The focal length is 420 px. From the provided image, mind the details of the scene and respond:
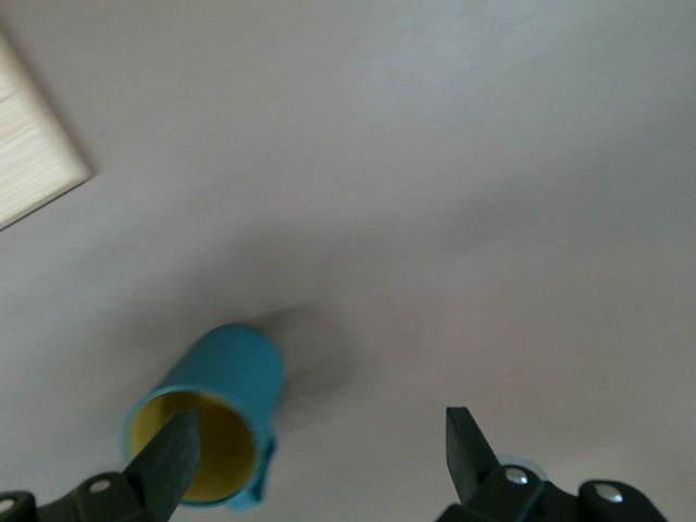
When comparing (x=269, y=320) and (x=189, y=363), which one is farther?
(x=269, y=320)

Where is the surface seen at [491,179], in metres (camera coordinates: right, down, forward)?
(0.097, -0.057, 0.292)

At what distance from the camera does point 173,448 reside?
0.13m

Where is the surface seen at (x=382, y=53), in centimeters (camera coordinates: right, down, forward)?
(2.1, -13.7, 27.4)

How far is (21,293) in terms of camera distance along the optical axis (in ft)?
1.03

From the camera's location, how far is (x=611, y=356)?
1.050 feet

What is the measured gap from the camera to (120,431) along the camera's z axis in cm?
34.1

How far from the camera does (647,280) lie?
1.003 feet

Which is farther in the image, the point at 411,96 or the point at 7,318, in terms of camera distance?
the point at 7,318

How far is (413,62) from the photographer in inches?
10.83

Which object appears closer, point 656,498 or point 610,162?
point 610,162

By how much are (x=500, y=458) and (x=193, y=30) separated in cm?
38.9

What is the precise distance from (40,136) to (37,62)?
49mm

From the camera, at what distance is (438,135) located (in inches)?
11.23

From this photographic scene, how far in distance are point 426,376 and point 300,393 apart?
99 millimetres

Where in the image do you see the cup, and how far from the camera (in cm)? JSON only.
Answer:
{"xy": [234, 371], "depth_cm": 25.2}

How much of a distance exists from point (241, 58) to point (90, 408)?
11.54 inches

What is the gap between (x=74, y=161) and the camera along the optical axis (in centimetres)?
28.6
